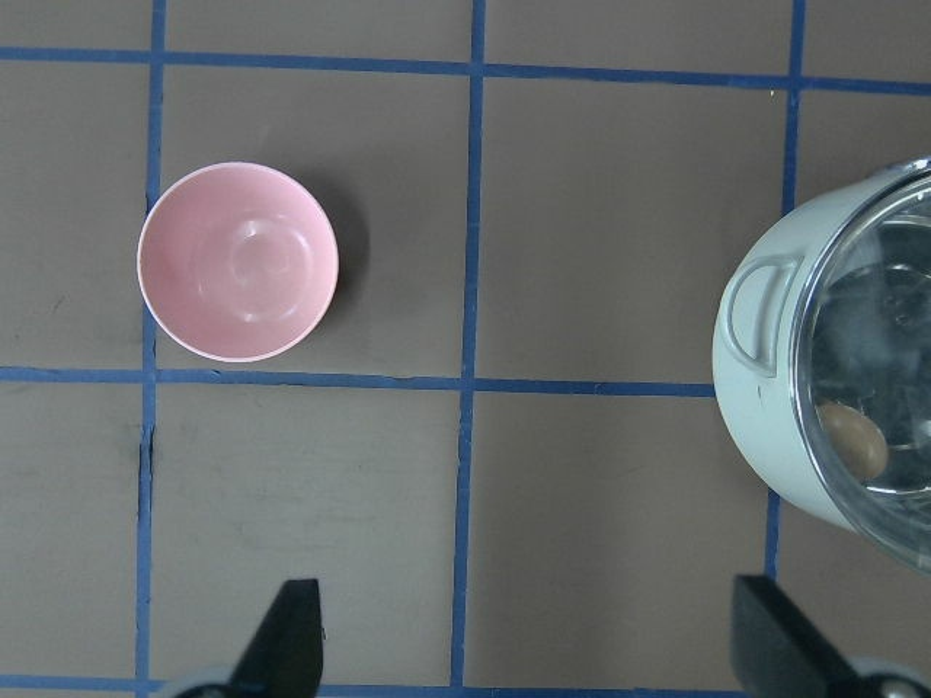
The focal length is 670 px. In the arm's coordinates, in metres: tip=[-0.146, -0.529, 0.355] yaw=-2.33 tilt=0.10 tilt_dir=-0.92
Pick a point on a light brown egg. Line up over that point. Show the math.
Light brown egg: at (854, 435)
Spot straight below the gripper: (479, 422)
Offset right in the image ≈ 0.248 m
Offset up in the image ≈ -0.003 m
Image right, in the arm's axes = (cos(yaw), sin(yaw)) = (cos(-2.33), sin(-2.33)) = (-0.688, -0.725)
Image up, in the arm's axes = (-sin(yaw), cos(yaw)) = (0.725, -0.688)
Move = offset right · image right + offset up · image up = 0.248 · (-0.688, -0.725) + (-0.003) · (0.725, -0.688) = (-0.173, -0.178) m
Target = tip + move = (-0.146, -0.529) + (-0.173, -0.178) = (-0.319, -0.707) m
Length of the move = √((-0.173)² + (-0.178)²) = 0.248 m
Lined up already (within 0.02 m)? 0.248 ≥ 0.02, so no
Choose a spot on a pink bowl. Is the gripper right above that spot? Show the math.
Pink bowl: at (237, 262)
Spot straight below the gripper: (479, 422)
Offset right in the image ≈ -0.180 m
Offset up in the image ≈ 0.121 m
Image right, in the arm's axes = (cos(yaw), sin(yaw)) = (cos(-2.33), sin(-2.33)) = (-0.688, -0.725)
Image up, in the arm's axes = (-sin(yaw), cos(yaw)) = (0.725, -0.688)
Move = offset right · image right + offset up · image up = -0.180 · (-0.688, -0.725) + 0.121 · (0.725, -0.688) = (0.212, 0.047) m
Target = tip + move = (-0.146, -0.529) + (0.212, 0.047) = (0.066, -0.482) m
Length of the move = √(0.212² + 0.047²) = 0.217 m
Lined up (within 0.02 m)? 0.217 ≥ 0.02, so no
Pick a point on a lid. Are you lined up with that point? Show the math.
Lid: at (861, 330)
Spot straight below the gripper: (479, 422)
Offset right in the image ≈ 0.276 m
Offset up in the image ≈ 0.068 m
Image right, in the arm's axes = (cos(yaw), sin(yaw)) = (cos(-2.33), sin(-2.33)) = (-0.688, -0.725)
Image up, in the arm's axes = (-sin(yaw), cos(yaw)) = (0.725, -0.688)
Move = offset right · image right + offset up · image up = 0.276 · (-0.688, -0.725) + 0.068 · (0.725, -0.688) = (-0.141, -0.247) m
Target = tip + move = (-0.146, -0.529) + (-0.141, -0.247) = (-0.287, -0.776) m
Length of the move = √((-0.141)² + (-0.247)²) = 0.284 m
Lined up (within 0.02 m)? 0.284 ≥ 0.02, so no
